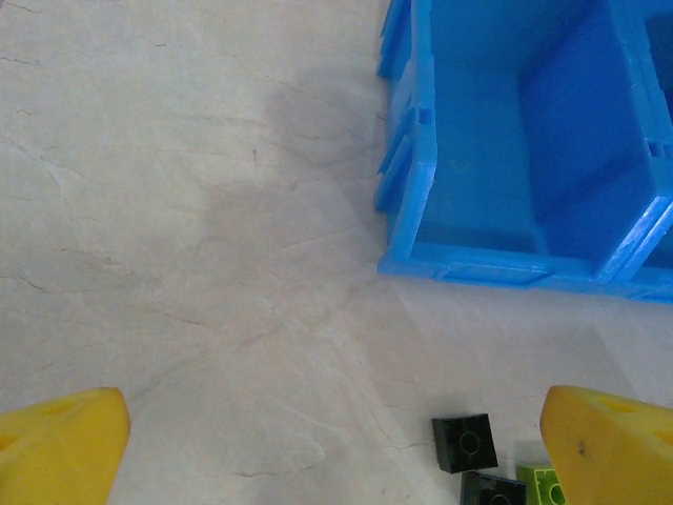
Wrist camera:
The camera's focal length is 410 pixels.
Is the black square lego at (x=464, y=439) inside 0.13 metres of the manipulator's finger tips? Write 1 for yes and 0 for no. 0
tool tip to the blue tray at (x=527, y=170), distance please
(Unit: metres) 0.336 metres away.
